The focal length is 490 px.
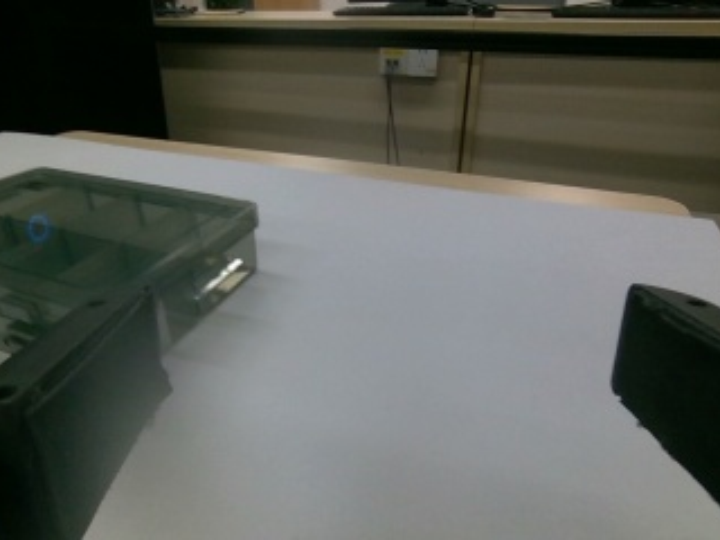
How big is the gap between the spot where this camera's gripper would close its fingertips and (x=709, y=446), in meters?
0.064

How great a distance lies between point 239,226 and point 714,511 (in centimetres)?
25.2

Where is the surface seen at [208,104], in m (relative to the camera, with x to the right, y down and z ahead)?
(-0.539, -0.586, 1.711)

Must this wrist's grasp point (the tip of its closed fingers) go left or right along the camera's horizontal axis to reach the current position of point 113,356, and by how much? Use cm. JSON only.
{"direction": "left", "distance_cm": 4.3}

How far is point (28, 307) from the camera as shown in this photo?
21.0 centimetres

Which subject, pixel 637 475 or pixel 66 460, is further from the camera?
pixel 637 475

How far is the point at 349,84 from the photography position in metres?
1.554

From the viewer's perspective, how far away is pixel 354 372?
0.782 ft

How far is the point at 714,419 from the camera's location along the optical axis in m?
0.075

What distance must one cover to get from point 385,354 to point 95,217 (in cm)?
20.5

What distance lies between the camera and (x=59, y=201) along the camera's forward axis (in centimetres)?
33.1

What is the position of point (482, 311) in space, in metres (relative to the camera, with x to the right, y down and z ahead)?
(0.070, 0.024, 0.282)

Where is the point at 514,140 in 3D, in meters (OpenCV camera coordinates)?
(0.474, -0.399, 1.523)

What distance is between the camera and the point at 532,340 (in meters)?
0.260

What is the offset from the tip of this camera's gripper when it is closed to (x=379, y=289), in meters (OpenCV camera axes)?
(0.007, 0.005, 0.190)

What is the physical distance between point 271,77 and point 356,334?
1530mm

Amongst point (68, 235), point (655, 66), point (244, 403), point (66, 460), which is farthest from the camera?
point (655, 66)

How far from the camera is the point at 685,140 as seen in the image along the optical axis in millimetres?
1403

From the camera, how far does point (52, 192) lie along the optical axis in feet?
1.114

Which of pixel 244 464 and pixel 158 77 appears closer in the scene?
pixel 244 464

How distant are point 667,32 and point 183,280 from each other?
1.204 m

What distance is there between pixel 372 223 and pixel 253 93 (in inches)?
56.60

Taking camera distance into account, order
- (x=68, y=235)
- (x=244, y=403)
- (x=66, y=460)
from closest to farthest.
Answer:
(x=66, y=460), (x=244, y=403), (x=68, y=235)

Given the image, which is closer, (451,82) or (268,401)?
(268,401)

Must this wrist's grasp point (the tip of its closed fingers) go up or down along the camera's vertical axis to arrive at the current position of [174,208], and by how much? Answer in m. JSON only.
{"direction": "up", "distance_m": 0.047}

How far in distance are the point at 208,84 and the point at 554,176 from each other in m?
1.194

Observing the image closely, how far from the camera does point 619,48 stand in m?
1.037
